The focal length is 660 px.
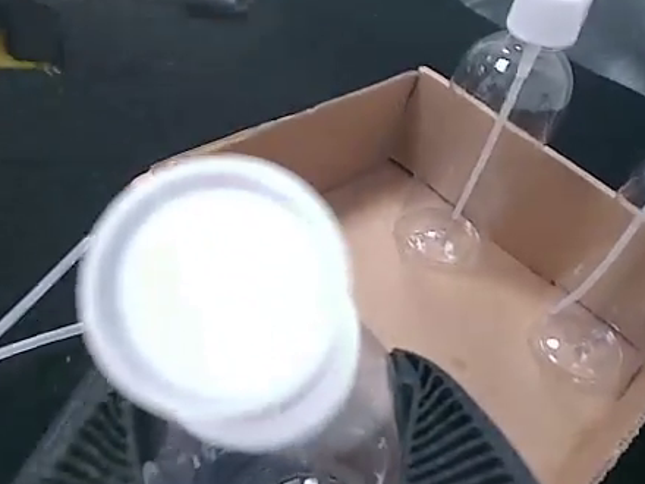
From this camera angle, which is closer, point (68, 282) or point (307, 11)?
point (68, 282)

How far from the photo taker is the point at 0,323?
0.702 feet

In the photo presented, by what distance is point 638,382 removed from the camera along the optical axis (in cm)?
23.8

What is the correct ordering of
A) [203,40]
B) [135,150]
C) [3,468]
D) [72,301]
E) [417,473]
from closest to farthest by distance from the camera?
[417,473] → [3,468] → [72,301] → [135,150] → [203,40]

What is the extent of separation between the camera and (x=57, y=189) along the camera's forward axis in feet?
0.844

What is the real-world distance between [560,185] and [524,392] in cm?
8.2

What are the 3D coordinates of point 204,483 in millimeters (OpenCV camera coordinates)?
(-19, 40, 109)

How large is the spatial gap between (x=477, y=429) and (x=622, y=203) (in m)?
0.159

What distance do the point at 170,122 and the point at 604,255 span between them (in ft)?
0.619

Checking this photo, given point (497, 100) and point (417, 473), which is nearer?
point (417, 473)

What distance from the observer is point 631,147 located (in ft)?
1.218

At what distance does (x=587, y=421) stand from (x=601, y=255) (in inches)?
2.39

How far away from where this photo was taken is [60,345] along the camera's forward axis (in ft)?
0.701

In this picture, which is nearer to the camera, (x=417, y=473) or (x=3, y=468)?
(x=417, y=473)

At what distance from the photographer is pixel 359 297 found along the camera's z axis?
258 millimetres

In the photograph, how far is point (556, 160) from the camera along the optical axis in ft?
0.857

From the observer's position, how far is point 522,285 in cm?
28.1

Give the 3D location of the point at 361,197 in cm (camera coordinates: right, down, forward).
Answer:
(1.7, -2.0, 30.0)

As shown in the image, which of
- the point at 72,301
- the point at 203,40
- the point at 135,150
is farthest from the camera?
the point at 203,40

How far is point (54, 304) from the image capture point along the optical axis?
22.3cm

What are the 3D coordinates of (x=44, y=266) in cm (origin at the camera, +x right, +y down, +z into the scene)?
(-9.7, 0.8, 23.2)

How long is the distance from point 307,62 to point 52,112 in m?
0.134

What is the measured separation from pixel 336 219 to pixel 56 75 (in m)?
0.144
